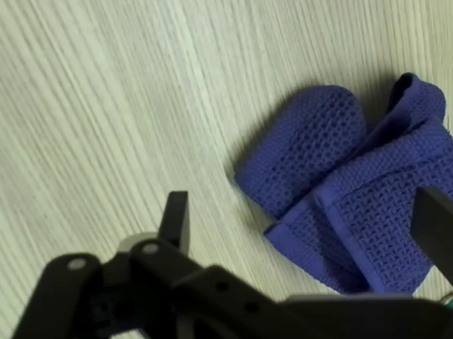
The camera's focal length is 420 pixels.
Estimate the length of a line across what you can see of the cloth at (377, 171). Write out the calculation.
Real size ≈ 15.3 cm
Opposite edges: (288, 258), (444, 106)
Apparent size = √((444 - 288)² + (258 - 106)²) = 218 px
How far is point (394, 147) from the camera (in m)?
0.234
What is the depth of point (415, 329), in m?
0.084
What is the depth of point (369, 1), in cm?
27.3
